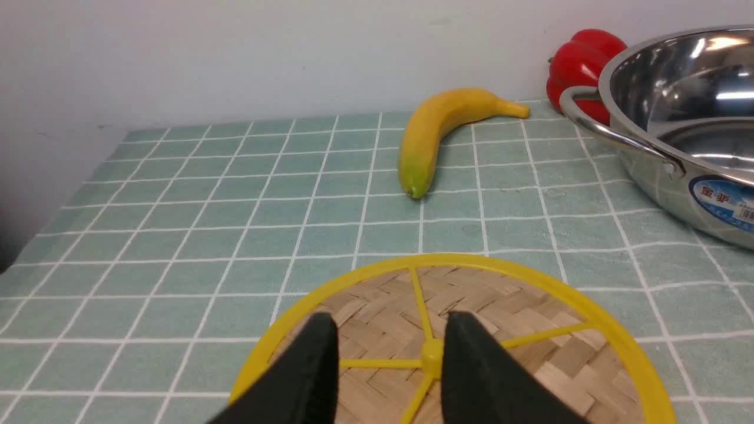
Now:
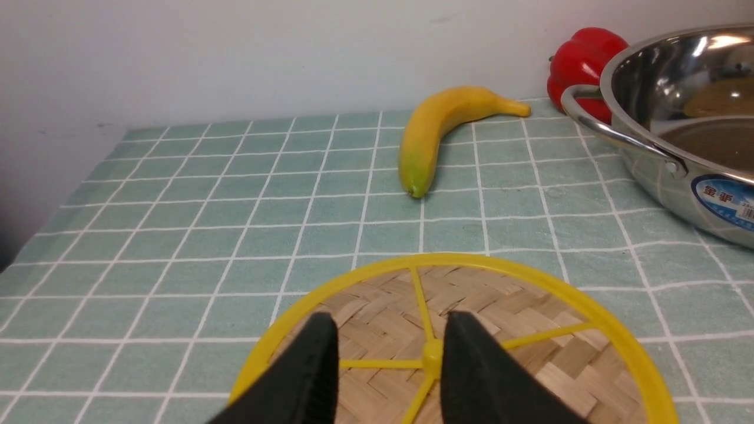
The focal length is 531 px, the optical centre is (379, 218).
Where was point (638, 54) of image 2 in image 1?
[637, 56]
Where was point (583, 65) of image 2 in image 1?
[582, 66]
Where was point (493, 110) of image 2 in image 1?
[493, 111]
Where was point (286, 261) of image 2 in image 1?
[286, 262]
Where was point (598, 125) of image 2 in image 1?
[597, 126]
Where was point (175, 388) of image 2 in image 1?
[176, 388]
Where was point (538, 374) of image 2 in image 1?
[537, 374]
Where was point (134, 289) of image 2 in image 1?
[134, 289]
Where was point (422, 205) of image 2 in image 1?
[421, 205]
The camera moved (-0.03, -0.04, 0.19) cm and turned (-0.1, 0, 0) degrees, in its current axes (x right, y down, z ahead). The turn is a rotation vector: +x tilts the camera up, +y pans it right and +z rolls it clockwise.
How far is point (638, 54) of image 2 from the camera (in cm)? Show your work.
In image 1: (637, 56)
Lens distortion: small
With the camera's turn undone = (637, 56) rotated by (0.1, 0, 0) degrees = (637, 55)
Parallax in x = 637 − 638 = -1 px, too small to triangulate
Depth ≈ 41.2 cm
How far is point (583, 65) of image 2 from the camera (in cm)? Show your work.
In image 1: (582, 66)
Lens distortion: small
With the camera's turn undone = (582, 66) rotated by (0.1, 0, 0) degrees = (582, 65)
Parallax in x = 582 − 583 = -1 px, too small to triangulate
Depth ≈ 46.3 cm
